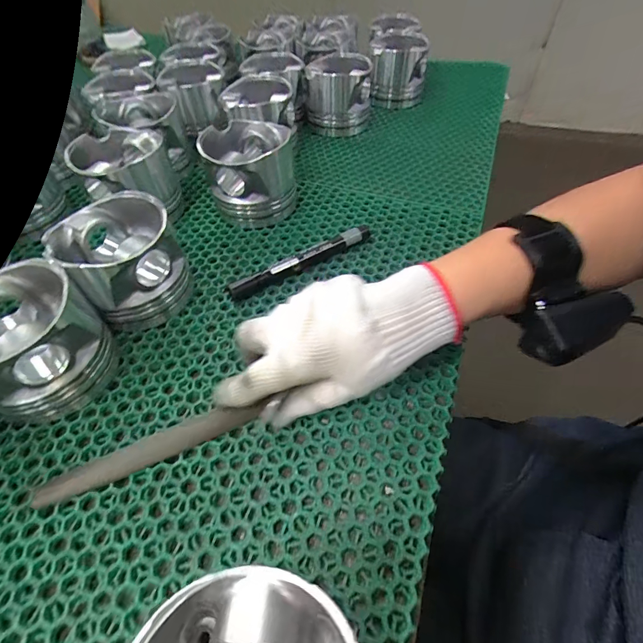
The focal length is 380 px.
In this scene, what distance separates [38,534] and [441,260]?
0.301 metres

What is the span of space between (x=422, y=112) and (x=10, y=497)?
0.616 m

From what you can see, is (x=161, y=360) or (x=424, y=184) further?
(x=424, y=184)

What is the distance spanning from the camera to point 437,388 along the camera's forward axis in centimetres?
27.2

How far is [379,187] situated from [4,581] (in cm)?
44.4

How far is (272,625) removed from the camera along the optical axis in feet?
0.458

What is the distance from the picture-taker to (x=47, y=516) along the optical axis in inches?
8.82

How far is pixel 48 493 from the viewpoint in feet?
0.760

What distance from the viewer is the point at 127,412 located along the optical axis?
0.265 metres

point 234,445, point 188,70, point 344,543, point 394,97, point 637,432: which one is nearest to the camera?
point 344,543

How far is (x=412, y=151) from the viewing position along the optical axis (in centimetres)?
48.2

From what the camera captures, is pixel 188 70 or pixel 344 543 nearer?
pixel 344 543

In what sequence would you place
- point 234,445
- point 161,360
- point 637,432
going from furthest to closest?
point 637,432 > point 161,360 > point 234,445

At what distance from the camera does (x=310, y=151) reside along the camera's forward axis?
48.4 cm

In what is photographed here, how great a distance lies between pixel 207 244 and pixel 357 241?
149mm

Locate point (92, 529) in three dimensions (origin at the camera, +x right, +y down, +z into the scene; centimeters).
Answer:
(-13.4, 12.2, 22.0)

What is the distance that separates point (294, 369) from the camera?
229mm

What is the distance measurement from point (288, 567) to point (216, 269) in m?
0.247

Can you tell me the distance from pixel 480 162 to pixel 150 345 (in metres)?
0.430

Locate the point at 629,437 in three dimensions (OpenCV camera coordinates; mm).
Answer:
(300, 113, 366)

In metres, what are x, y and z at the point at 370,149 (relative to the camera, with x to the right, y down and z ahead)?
(0.064, -0.223, 0.488)

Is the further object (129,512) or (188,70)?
(188,70)

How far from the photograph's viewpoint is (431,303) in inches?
9.21
